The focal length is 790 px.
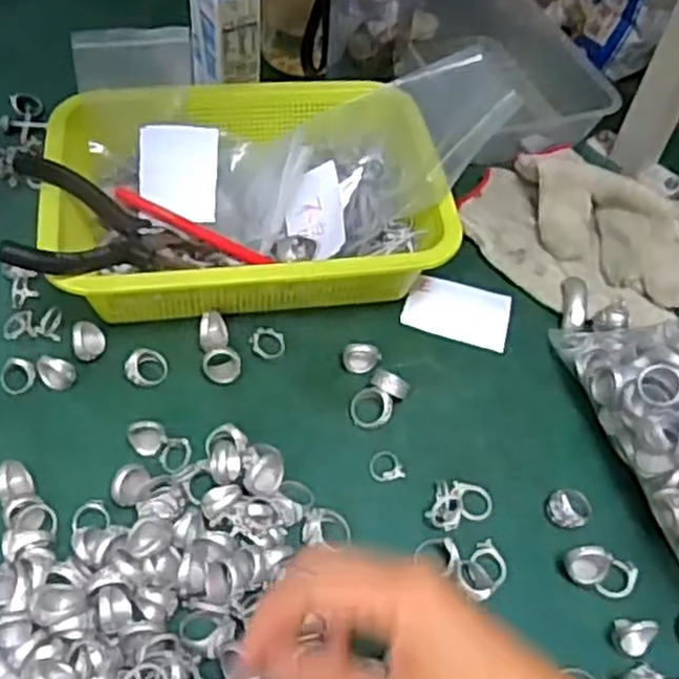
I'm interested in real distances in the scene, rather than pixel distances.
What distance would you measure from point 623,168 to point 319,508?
0.419m

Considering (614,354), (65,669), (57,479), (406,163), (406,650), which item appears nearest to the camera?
(406,650)

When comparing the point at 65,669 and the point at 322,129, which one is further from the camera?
the point at 322,129

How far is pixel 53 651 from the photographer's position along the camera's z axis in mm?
399

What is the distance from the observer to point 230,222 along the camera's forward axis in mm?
578

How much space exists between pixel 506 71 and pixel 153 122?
0.389 meters

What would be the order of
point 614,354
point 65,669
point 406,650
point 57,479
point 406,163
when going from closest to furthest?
point 406,650, point 65,669, point 57,479, point 614,354, point 406,163

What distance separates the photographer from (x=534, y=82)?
30.44 inches

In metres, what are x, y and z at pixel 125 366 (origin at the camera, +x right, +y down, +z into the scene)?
(-0.138, 0.017, 0.508)

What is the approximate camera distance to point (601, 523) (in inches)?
18.53

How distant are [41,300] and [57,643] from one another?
234 millimetres

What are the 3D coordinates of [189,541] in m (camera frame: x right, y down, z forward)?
(-0.083, 0.111, 0.434)

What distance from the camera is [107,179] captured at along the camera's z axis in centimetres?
59.6

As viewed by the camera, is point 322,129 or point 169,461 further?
point 322,129

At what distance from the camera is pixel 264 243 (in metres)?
0.535

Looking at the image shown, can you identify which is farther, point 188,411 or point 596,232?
point 596,232

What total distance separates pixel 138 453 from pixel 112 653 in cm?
11.9

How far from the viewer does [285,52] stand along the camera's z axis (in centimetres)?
72.5

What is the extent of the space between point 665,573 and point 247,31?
49.3 centimetres

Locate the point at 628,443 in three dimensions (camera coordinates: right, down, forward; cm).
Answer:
(17.2, 6.2, 47.6)

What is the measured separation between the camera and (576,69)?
721 mm

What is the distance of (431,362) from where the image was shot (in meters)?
0.538

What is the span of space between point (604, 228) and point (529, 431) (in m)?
0.192
